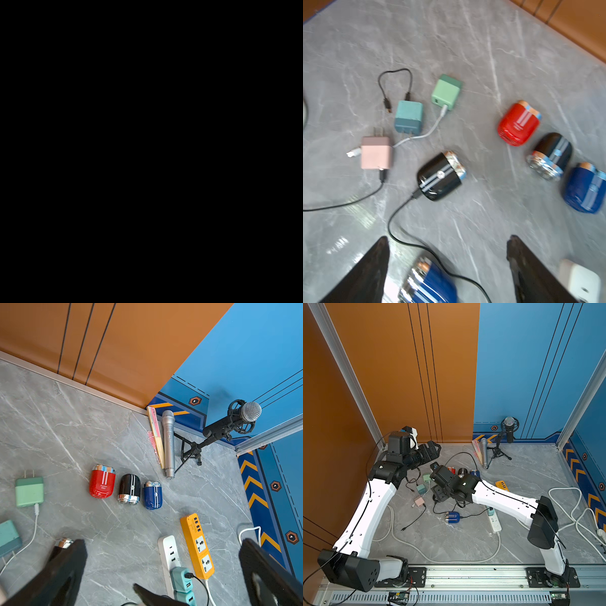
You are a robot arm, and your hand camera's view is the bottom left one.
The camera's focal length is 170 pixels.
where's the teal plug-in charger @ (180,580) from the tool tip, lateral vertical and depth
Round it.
To get to the teal plug-in charger @ (180,580): 4 cm right, 32 cm down and 16 cm forward.
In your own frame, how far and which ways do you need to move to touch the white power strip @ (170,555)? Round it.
You'd move 2 cm right, 32 cm down and 21 cm forward.
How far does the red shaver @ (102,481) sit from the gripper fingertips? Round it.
32 cm from the fingertips.
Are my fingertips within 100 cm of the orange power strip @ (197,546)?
Yes.
